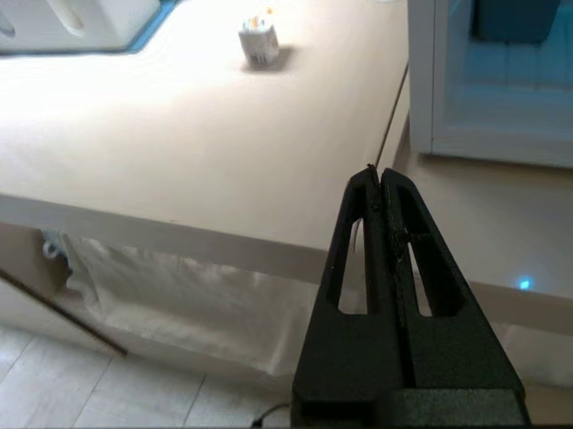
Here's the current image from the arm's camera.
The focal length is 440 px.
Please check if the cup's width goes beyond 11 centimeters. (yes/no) no
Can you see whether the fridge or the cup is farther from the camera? the cup
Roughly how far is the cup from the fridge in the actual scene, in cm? 30.2 centimeters
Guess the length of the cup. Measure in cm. 7.0 centimeters
